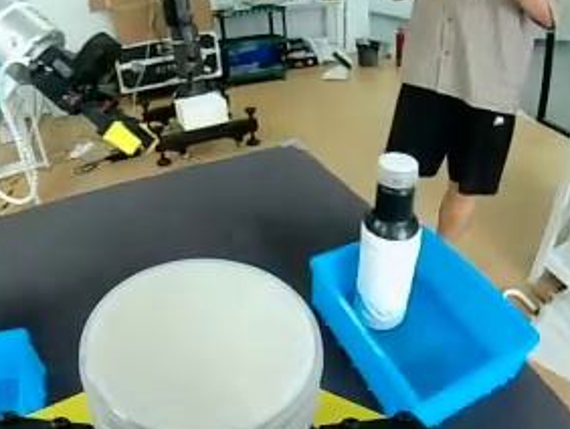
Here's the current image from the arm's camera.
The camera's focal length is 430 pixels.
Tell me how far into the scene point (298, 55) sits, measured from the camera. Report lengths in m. 4.368 m
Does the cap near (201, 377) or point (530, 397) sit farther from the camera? Point (530, 397)
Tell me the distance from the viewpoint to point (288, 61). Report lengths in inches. 170.3 in
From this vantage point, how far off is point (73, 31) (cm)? 360.5 cm
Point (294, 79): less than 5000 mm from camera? Yes
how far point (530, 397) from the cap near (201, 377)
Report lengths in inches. 18.1 in
